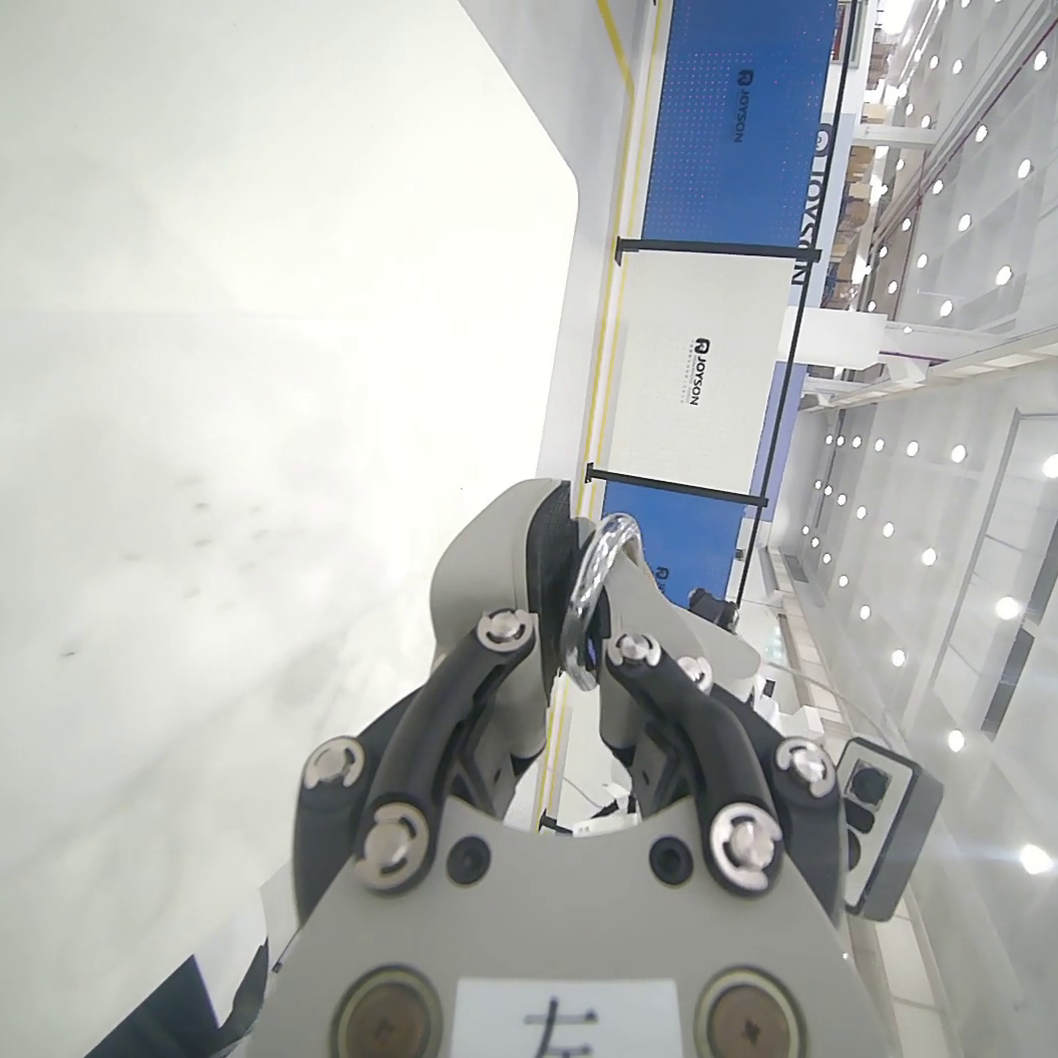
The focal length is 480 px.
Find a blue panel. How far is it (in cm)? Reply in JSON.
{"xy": [732, 118], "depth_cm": 251.0}
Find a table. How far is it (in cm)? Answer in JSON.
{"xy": [255, 299], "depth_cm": 21.6}
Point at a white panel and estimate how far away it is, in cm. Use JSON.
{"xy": [701, 378], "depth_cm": 293.6}
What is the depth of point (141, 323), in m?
0.17
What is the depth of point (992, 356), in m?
7.33
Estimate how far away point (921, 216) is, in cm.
855.0
